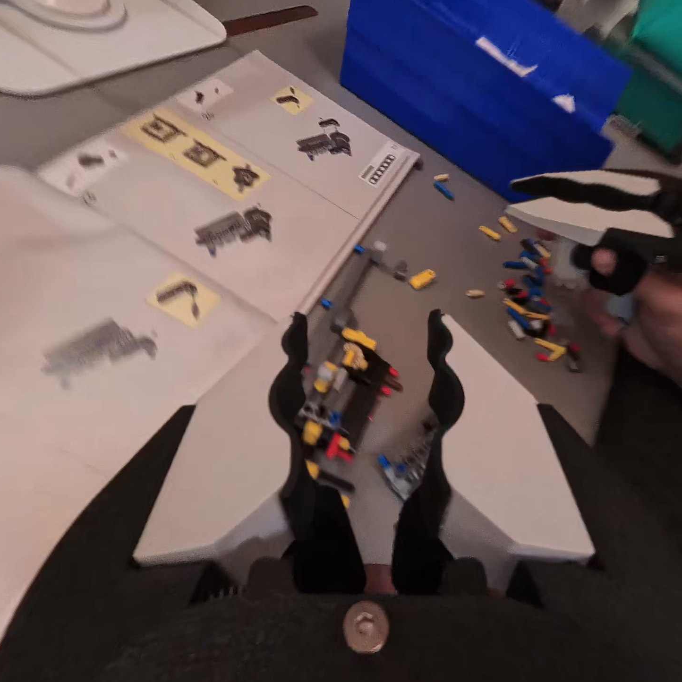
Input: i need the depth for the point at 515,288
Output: Looks like 34.6 cm.
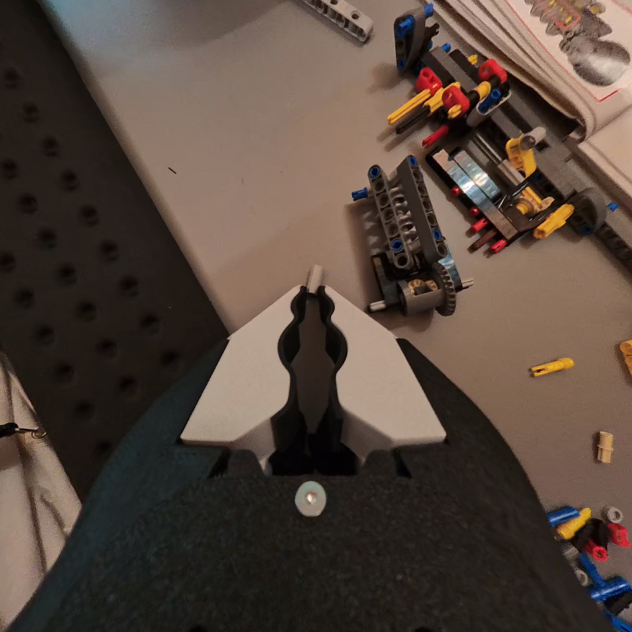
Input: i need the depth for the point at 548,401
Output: Looks like 15.0 cm.
